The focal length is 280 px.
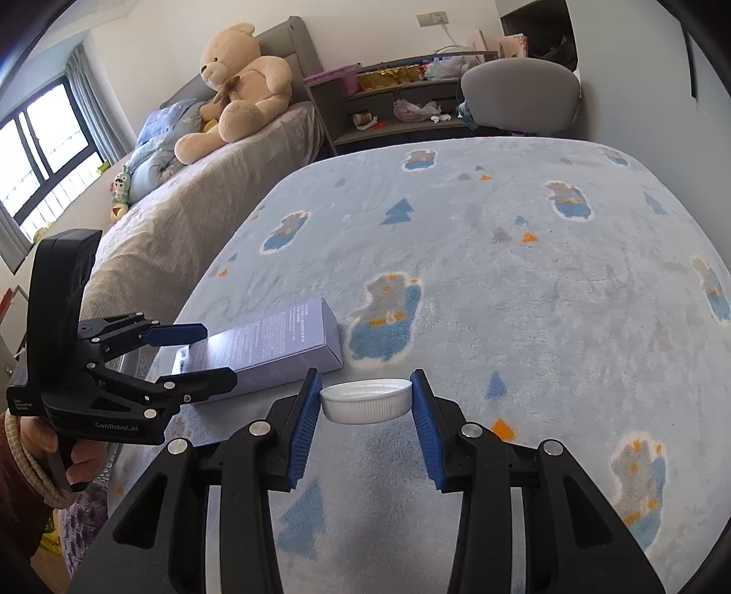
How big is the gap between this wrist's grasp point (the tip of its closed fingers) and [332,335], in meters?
0.07

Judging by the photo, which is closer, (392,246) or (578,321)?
(578,321)

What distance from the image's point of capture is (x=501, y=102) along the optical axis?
1.769ft

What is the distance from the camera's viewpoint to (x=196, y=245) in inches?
28.16

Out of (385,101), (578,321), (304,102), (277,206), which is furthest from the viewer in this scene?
(304,102)

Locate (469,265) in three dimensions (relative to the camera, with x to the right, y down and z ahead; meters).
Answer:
(0.085, -0.034, 0.219)

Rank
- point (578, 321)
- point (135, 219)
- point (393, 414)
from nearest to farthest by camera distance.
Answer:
point (393, 414) < point (578, 321) < point (135, 219)

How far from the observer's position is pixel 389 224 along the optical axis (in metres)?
0.29

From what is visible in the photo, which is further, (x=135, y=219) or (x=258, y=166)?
(x=258, y=166)

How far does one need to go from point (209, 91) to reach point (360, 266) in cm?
197.0

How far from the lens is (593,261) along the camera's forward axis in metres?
0.18

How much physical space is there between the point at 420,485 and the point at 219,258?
1.228 feet

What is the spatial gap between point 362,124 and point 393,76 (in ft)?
1.38

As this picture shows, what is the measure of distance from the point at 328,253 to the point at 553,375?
23.2 cm

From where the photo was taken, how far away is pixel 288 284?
0.27m

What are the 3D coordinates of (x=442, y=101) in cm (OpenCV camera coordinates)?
(36.0, -97.7, 104.4)

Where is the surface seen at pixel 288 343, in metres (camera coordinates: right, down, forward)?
(-0.051, 0.024, 0.177)

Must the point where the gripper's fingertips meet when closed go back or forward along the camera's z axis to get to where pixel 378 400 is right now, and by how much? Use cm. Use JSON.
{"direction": "back", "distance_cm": 3.0}

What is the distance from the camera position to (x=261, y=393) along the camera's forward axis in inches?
7.68

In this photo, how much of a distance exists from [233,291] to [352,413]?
25.1 cm

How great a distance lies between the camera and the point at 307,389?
10.2 centimetres

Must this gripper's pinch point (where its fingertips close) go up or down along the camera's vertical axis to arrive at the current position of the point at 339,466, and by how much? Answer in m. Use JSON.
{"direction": "down", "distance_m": 0.058}

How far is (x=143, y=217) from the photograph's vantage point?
0.61 meters

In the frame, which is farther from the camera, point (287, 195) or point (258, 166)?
point (258, 166)

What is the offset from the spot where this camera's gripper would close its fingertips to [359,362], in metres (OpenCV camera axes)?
(-0.006, 0.002, 0.062)

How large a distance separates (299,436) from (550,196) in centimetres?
33.1

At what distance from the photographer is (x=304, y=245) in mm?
308
